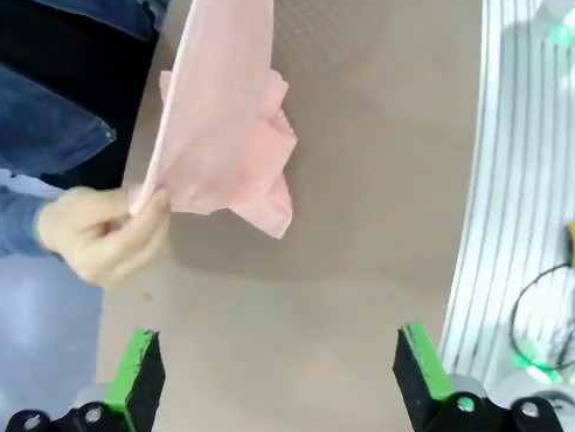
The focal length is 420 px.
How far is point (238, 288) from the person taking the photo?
26.58 inches

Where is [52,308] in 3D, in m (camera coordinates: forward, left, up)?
(1.833, 1.159, -0.454)

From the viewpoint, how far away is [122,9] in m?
0.660

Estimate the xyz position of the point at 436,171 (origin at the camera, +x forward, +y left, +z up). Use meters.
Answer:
(0.610, -0.224, 0.067)

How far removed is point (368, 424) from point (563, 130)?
64.2 cm

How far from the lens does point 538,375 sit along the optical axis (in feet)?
1.990

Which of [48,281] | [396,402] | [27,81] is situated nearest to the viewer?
[27,81]

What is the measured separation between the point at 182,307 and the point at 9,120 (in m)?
0.418

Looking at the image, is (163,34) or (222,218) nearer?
(222,218)

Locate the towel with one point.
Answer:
(219,105)

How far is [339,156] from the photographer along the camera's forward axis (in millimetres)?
651

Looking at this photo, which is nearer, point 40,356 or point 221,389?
point 221,389

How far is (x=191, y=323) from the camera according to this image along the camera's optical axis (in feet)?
2.276

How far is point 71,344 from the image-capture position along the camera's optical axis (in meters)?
1.790

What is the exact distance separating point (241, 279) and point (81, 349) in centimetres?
151.1

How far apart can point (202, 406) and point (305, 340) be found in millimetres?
227

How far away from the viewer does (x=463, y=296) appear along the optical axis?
712mm

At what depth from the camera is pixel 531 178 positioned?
69.6 centimetres
